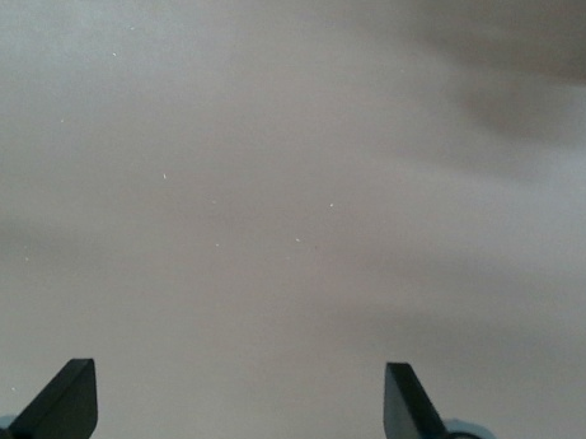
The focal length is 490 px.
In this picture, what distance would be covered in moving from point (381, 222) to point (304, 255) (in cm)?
9.6

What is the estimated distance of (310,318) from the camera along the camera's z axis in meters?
0.59

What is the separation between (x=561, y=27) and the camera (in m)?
0.52

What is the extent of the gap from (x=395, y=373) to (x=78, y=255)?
1.685 ft

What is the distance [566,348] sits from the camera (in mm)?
596

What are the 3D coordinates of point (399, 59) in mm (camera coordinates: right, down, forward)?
(115, -173, 527)

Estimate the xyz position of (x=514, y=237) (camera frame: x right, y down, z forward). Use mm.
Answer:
(252, 20, 568)

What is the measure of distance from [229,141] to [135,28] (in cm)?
15.9

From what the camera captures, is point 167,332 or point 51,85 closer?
point 51,85

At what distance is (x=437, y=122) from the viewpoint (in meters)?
0.54

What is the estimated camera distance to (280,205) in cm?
56.0

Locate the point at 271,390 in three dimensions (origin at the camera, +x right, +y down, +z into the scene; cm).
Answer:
(-2.7, 20.7, 60.8)

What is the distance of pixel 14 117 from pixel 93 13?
148 mm

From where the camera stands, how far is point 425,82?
53.2 centimetres

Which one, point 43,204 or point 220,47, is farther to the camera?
point 43,204

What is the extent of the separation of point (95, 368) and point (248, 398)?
19.1 cm

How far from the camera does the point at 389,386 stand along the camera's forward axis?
14.5cm

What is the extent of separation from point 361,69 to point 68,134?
336 mm

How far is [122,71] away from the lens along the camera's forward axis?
52.9cm

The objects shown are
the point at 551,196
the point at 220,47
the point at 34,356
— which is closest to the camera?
the point at 220,47

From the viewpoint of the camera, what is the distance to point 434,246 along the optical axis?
570 millimetres

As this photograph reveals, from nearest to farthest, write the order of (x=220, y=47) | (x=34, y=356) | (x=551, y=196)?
(x=220, y=47), (x=551, y=196), (x=34, y=356)

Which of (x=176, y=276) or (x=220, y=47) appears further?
(x=176, y=276)
